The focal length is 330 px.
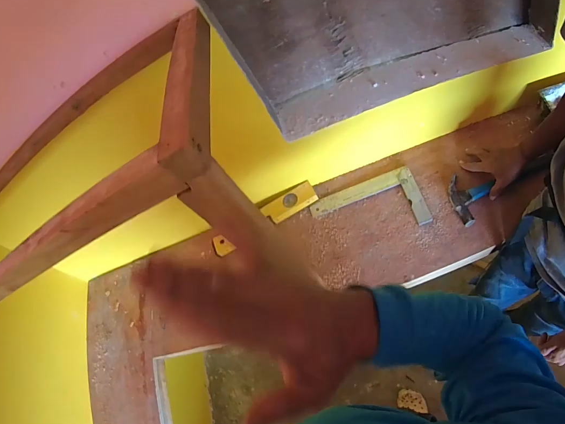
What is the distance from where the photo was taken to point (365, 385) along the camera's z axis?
1.165 meters

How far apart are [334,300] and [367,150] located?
0.597 m

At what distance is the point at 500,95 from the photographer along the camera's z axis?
645mm

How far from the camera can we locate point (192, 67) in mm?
297

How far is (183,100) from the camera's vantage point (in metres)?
0.265

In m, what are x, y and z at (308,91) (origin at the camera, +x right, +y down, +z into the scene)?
(0.059, -0.280, 0.732)

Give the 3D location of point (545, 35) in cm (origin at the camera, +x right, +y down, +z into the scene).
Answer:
(61.7, -42.6, 51.0)

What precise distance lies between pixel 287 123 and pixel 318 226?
0.802 feet

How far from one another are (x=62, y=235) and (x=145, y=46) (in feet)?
1.004

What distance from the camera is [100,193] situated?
0.259 meters

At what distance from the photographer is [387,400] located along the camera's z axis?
3.653 ft

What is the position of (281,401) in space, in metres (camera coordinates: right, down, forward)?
(0.000, 0.106, 0.164)

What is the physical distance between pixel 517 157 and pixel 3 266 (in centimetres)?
88.3

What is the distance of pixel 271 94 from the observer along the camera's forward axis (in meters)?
0.718

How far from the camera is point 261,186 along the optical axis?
0.795 m

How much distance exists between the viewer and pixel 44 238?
0.281 metres

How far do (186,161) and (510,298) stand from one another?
0.788m
